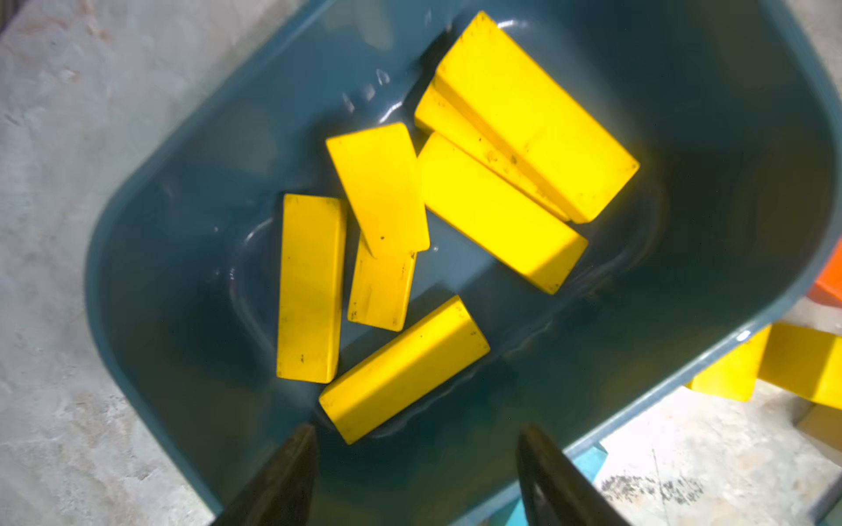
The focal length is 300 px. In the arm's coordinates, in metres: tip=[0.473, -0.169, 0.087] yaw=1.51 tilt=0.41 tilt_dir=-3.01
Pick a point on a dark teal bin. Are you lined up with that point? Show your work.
Dark teal bin: at (700, 79)
Where the gripper would land: (426, 361)
Offset right in the picture ≈ 0.100 m
Offset up in the picture ≈ 0.110 m
Picture right, in the arm's axes = (cos(yaw), sin(yaw)) = (cos(1.51), sin(1.51)) = (0.061, 0.998)
Picture up, in the arm's axes = (-sin(yaw), cos(yaw)) = (-0.998, 0.061)
Move = offset right * picture right + offset up * picture up = 0.100 * (0.061, 0.998) + 0.110 * (-0.998, 0.061) = (-0.104, 0.107) m
Target = tip + move = (0.473, -0.169) + (-0.104, 0.107) = (0.369, -0.062) m
Length of the move = sqrt((-0.104)^2 + 0.107^2) = 0.149 m
Lined up (within 0.02 m)? 0.149 >= 0.02, so no
